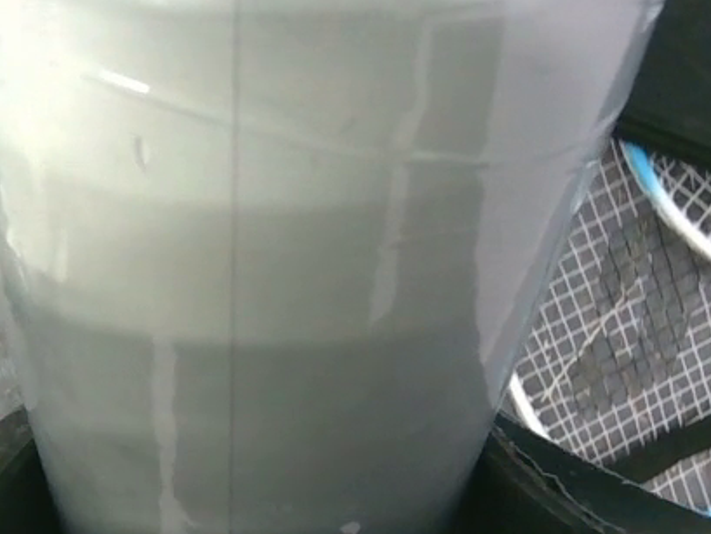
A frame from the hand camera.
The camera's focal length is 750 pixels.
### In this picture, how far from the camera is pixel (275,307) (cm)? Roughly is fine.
It's 6 centimeters away.

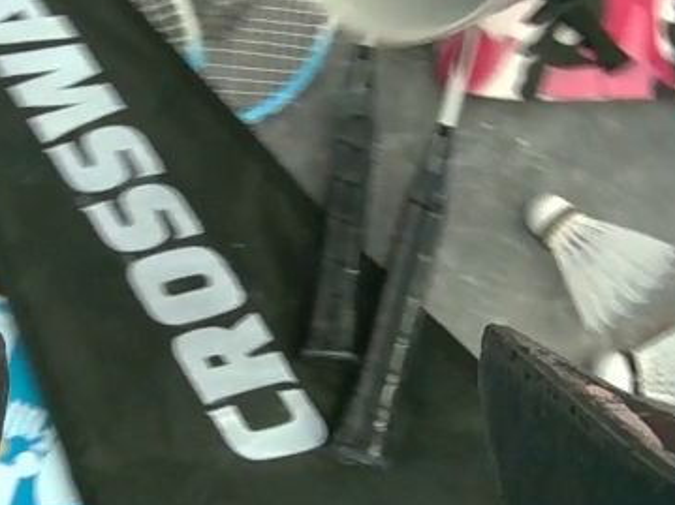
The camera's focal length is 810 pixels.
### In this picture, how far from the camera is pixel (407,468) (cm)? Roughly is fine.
It's 43 centimeters away.

